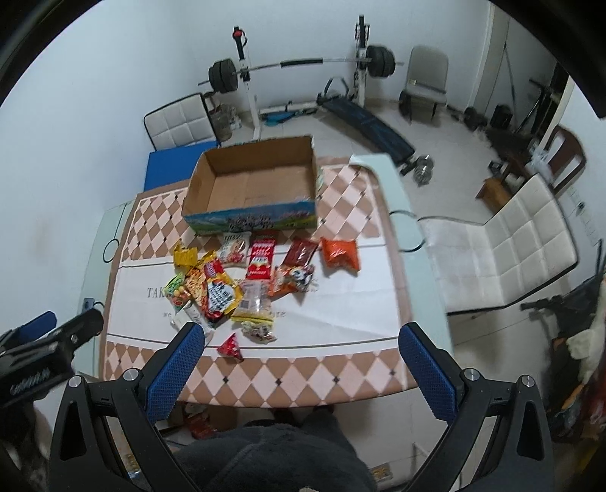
The snack packets @ (261,280) lie at roughly 21.0 in from the camera.
By my estimate, the red triangle packet @ (230,347) is 18.1 in from the camera.
From the viewpoint of this photo, the open box @ (253,186) is 26.2 in away.
The cardboard box @ (251,219) sits 21.7 in from the camera.
The camera sees the orange bag @ (339,254) at a depth of 20.7 in.
